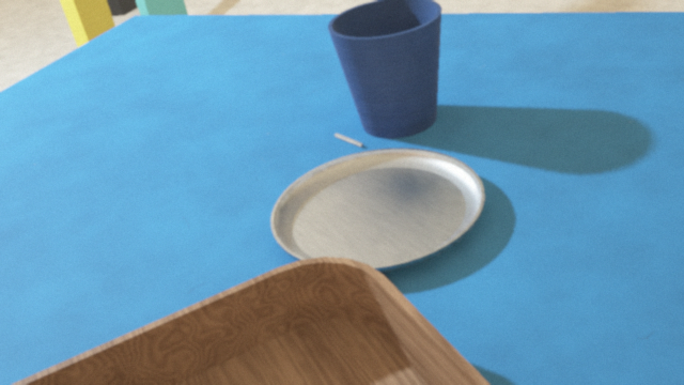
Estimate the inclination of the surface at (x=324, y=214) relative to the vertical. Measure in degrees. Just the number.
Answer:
90
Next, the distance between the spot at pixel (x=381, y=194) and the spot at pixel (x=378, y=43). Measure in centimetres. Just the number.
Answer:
10
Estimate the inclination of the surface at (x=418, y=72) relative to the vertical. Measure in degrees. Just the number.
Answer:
8
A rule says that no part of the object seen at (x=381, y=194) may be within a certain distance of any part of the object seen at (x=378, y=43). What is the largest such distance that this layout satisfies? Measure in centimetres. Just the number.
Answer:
3
